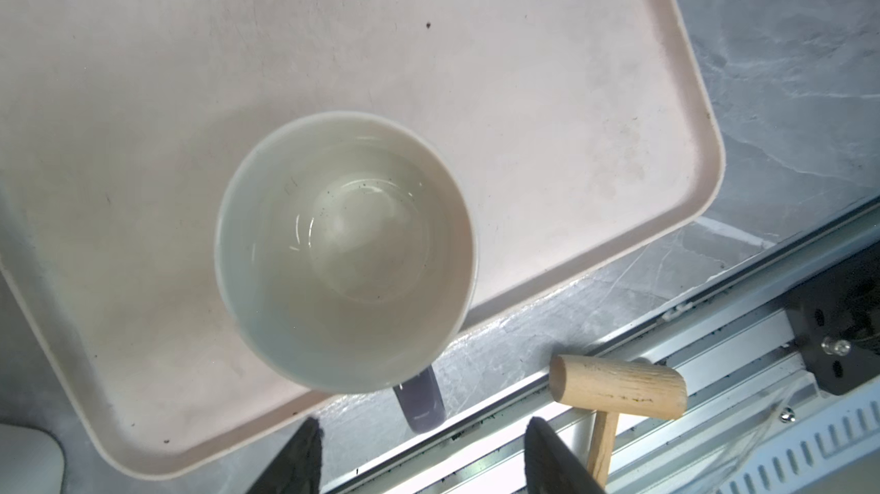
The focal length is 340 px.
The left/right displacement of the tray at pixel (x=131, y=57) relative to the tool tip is 15.4 cm to the left.
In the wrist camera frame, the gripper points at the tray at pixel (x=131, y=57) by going up.
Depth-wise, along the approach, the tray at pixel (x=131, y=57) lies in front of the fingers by 14.6 cm.
